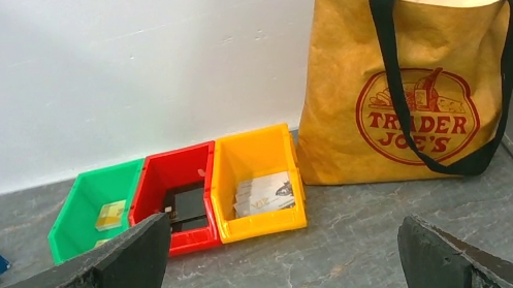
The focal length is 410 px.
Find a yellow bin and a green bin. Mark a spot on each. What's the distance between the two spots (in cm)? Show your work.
Yellow bin: pixel (259, 153), depth ≈ 66.3 cm
Green bin: pixel (75, 233), depth ≈ 61.4 cm
Gap in the image plane ≈ 30.5 cm
Depth gap = 66.3 - 61.4 = 4.9 cm
Distance = √(gap in the image plane² + depth gap²) = √(30.5² + 4.9²) = 30.9 cm
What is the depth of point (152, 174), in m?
0.651
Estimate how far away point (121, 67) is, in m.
0.716
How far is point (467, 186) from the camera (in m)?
0.565
